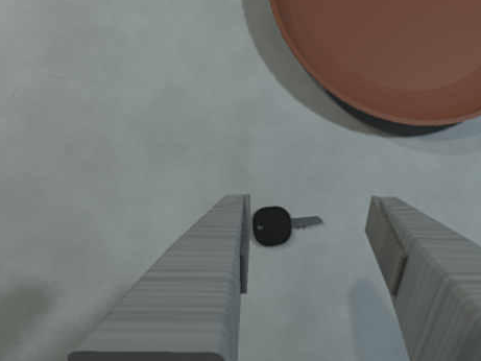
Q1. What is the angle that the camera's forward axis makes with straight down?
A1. 4 degrees.

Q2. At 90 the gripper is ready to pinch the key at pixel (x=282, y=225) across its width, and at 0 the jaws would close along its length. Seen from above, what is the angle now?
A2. 6 degrees.

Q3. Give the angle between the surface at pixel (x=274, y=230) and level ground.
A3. 0 degrees.

